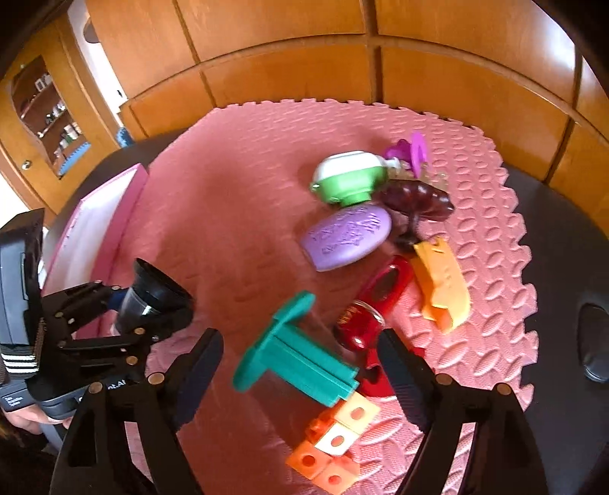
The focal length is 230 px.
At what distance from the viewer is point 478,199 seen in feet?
0.64

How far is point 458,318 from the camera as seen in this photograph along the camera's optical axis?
0.12 metres

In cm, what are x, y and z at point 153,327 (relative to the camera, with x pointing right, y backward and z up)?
(-10.0, -13.4, -4.2)

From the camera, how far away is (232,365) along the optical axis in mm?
154

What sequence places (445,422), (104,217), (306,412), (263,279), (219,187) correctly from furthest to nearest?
(104,217) > (219,187) > (263,279) > (306,412) > (445,422)

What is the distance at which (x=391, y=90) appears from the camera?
0.985 feet

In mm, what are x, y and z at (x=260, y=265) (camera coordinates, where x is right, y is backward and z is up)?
(-33, -194, 0)

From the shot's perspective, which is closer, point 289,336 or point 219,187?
point 289,336

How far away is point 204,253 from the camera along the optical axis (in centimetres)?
21.2

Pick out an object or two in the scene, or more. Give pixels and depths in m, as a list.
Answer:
- green flanged peg (293, 362): 0.118 m

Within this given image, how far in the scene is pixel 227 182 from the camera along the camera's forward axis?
0.26 meters

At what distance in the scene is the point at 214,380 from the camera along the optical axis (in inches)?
5.86

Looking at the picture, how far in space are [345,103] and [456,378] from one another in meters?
0.45

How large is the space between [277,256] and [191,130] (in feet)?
1.31

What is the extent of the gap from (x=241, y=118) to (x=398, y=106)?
0.946 feet

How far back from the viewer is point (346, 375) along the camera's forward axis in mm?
110

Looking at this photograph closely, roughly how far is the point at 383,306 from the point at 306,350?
54 millimetres

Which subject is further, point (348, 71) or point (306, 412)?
point (348, 71)
